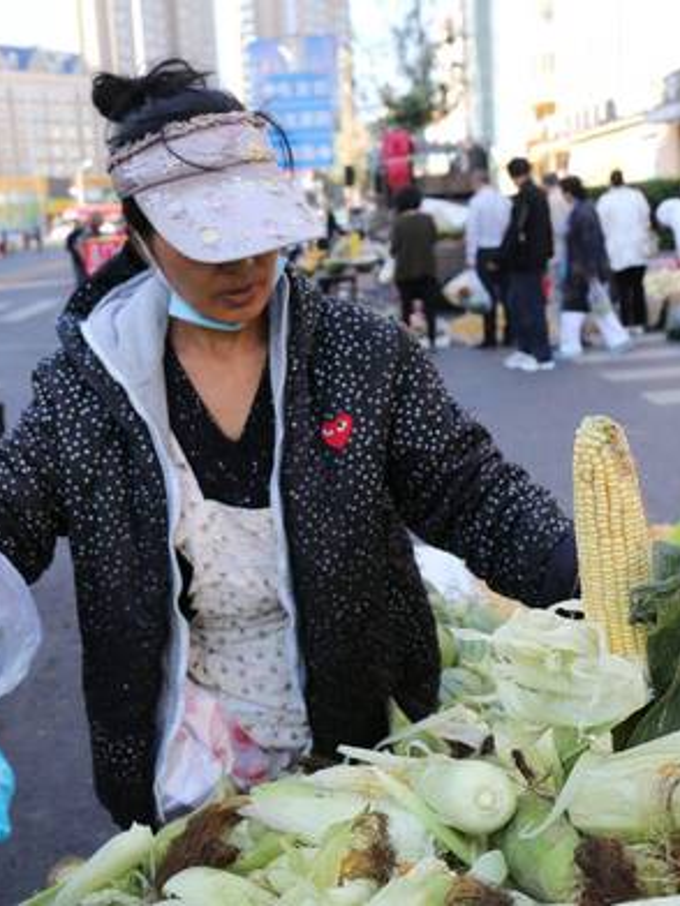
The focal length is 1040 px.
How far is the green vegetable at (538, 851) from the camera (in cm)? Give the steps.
Edge pixels: (537, 793), (537, 899)
Actual size ≈ 11.4 cm
Size in the image = 899 - 793 = 106 px
Distance from the camera = focal length * actual size / size in the image = 1040 * 11.4 / 106 = 111.8 cm
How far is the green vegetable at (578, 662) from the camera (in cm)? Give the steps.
Edge pixels: (489, 669), (644, 670)
Actual size ≈ 17.6 cm
Size in the image = sqrt((644 - 489)^2 + (670 - 669)^2) = 155 px
Distance from the camera = focal length * actual size / size in the image = 1040 * 17.6 / 155 = 118.1 cm
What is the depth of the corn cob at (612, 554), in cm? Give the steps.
Edge pixels: (601, 415), (624, 656)
Actual size ≈ 29.1 cm
Size in the image = sqrt((624 - 601)^2 + (656 - 415)^2) = 242 px
Distance from the camera = focal length * actual size / size in the image = 1040 * 29.1 / 242 = 125.1 cm
